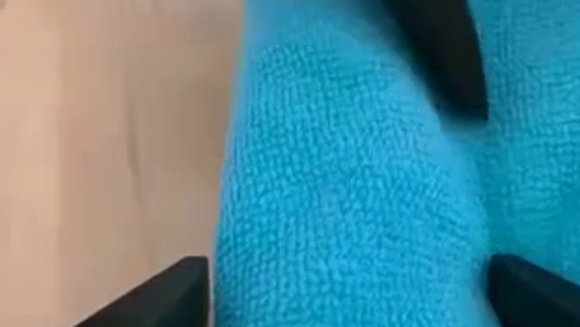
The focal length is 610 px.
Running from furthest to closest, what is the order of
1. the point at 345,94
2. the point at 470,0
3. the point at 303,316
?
the point at 470,0 → the point at 345,94 → the point at 303,316

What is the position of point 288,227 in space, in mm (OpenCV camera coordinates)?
(0, 10, 98)

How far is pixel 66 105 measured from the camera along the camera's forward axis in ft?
0.460

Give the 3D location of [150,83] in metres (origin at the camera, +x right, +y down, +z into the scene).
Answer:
(-0.033, -0.019, 0.142)

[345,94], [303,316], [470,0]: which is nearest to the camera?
[303,316]

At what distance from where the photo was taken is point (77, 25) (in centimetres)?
15.0

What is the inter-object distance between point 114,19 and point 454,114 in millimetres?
86

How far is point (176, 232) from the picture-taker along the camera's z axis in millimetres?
126

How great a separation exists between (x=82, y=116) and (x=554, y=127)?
102 millimetres

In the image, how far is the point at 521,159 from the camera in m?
0.117

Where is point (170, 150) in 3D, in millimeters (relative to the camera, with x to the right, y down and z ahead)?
(-26, -3, 134)

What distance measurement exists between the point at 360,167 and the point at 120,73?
0.069 meters

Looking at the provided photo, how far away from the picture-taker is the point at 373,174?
0.339 feet

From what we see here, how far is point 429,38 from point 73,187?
8.1cm

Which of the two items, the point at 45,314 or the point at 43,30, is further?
the point at 43,30

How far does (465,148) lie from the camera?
117 millimetres

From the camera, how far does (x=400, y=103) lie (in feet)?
0.367

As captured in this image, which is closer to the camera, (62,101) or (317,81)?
(317,81)

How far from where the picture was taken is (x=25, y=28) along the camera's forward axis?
0.492 ft

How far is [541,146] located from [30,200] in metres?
0.106

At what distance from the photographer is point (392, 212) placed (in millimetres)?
100

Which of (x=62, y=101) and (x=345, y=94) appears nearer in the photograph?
(x=345, y=94)

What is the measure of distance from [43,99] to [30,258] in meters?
0.038
